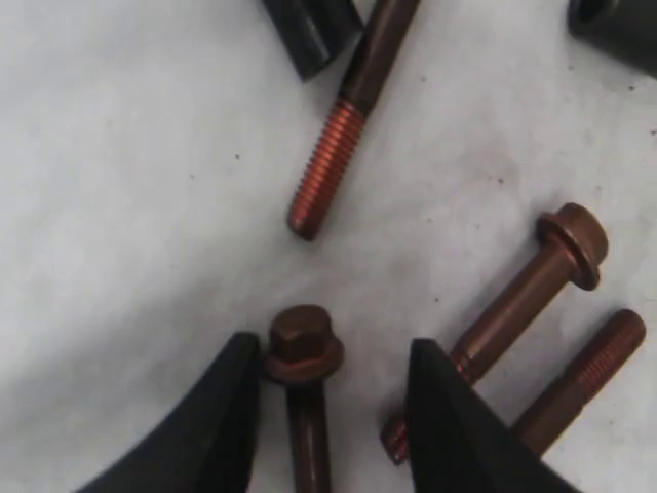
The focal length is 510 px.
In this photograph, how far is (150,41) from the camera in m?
0.102

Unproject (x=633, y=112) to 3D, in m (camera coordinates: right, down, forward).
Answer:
(0.079, -0.029, 0.132)

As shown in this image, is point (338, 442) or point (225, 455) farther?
point (338, 442)

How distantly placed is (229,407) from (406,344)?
55 millimetres

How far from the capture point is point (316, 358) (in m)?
0.105

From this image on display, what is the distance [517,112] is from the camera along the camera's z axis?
12.5cm

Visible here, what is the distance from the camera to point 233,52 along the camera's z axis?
106mm

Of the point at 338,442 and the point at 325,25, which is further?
the point at 338,442

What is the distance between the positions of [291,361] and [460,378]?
1.33 inches

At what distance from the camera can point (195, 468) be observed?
0.073 m

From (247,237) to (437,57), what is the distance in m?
0.060

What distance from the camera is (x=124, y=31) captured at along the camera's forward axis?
101 mm

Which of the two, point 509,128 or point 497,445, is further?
point 509,128

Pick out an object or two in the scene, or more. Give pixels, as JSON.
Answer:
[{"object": "straddled bolt", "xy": [309, 443]}]

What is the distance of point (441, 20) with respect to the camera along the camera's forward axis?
0.379ft

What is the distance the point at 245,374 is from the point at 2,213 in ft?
0.192

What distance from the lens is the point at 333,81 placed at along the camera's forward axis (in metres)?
0.112

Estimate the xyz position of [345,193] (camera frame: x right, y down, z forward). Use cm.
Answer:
(0.4, -0.7, 11.9)
